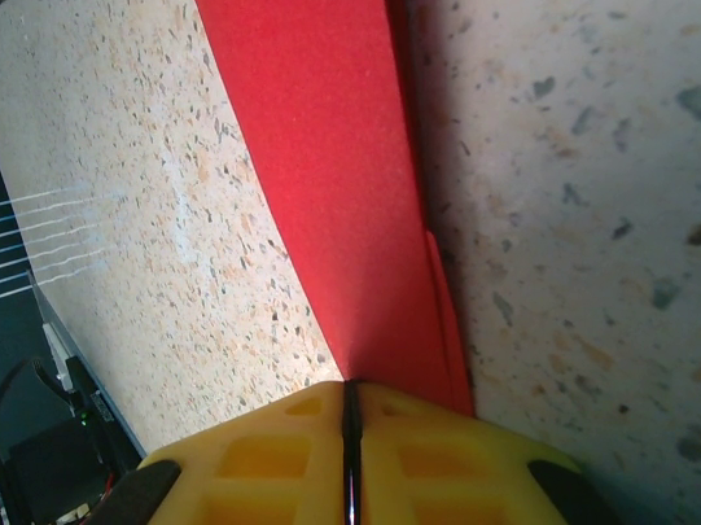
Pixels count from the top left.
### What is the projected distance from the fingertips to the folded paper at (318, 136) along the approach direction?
0.8 cm

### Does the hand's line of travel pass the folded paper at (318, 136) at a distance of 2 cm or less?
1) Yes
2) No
2

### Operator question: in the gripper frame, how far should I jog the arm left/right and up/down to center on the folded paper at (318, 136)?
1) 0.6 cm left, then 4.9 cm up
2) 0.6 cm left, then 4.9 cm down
1

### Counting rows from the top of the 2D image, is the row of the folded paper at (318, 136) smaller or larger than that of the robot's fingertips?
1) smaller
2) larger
1

